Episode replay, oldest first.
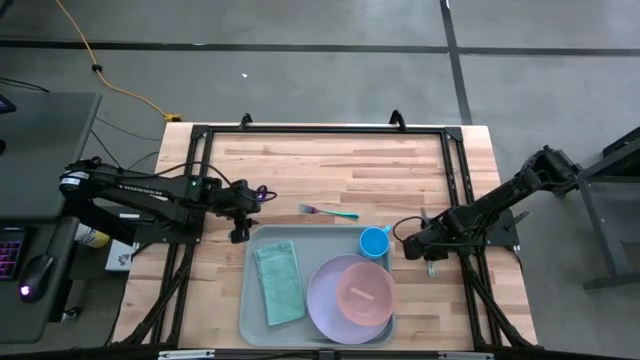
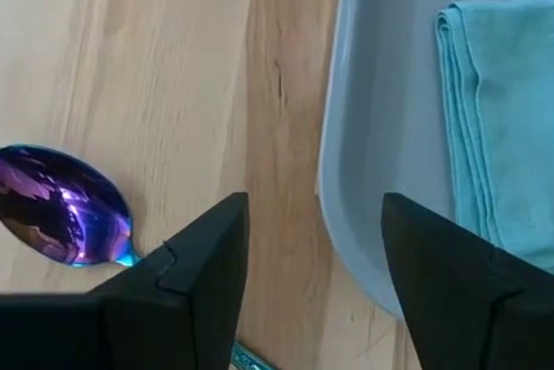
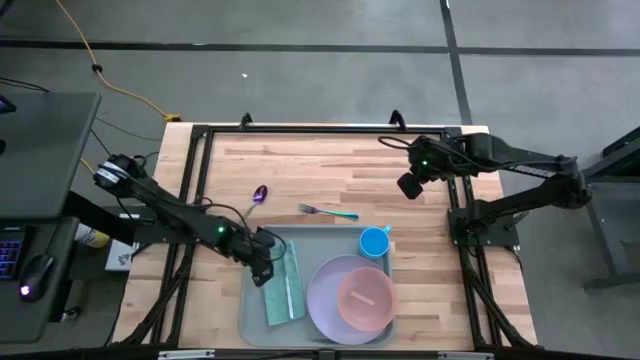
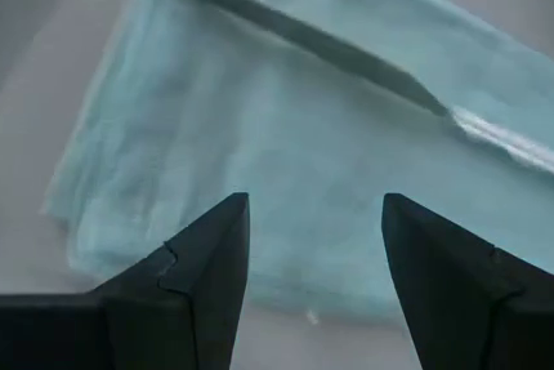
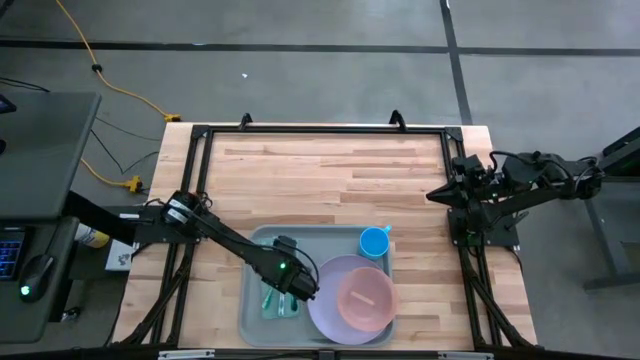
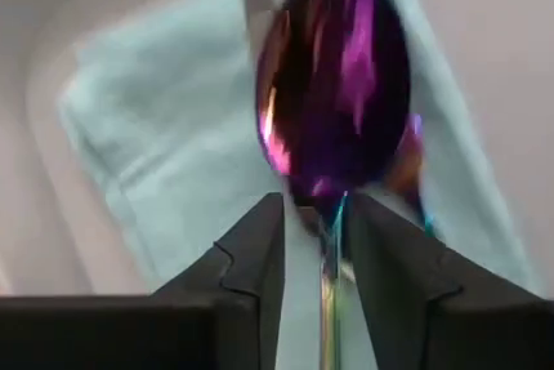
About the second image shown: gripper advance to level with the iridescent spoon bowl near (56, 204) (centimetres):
5.3
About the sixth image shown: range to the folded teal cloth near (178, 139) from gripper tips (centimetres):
5.8
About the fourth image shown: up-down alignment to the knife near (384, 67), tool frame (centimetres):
up by 3.0
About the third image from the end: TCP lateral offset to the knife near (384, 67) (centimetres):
right by 2.6
